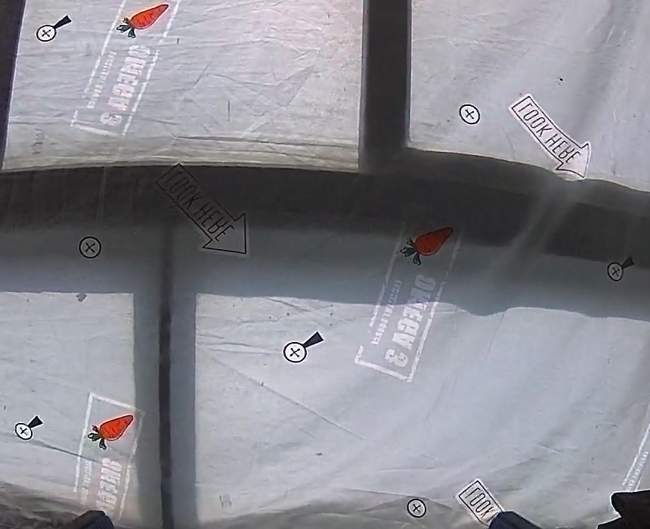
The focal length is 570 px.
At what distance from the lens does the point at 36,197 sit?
2.210 ft

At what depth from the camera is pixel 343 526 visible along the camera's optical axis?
2.445 feet

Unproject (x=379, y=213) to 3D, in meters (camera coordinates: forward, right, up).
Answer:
(0.720, 0.070, 0.067)

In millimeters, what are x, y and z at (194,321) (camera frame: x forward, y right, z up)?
(700, -165, -70)

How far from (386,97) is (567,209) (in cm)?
29.2

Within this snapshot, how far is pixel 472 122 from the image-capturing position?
2.421ft

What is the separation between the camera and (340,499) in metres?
0.750

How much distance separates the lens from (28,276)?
676 millimetres

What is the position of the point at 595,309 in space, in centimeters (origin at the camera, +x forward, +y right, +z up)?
(76.0, 39.5, -5.0)

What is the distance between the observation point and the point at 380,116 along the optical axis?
2.387 ft

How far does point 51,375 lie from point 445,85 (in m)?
0.661

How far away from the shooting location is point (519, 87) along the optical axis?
74.6cm

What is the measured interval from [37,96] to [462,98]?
57.3 centimetres

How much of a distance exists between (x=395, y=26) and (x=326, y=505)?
0.677 meters

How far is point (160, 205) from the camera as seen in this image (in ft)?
2.268

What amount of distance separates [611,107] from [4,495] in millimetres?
1086

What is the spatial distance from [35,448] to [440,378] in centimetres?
58.3

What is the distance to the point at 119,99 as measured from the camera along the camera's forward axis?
2.300ft
